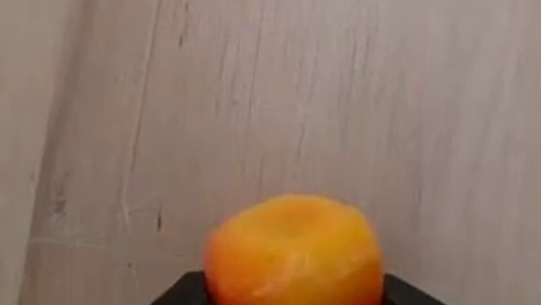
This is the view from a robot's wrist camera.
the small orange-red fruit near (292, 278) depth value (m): 0.087
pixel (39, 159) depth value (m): 0.111
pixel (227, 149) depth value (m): 0.115
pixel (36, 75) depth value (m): 0.112
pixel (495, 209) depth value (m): 0.120
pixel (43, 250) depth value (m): 0.110
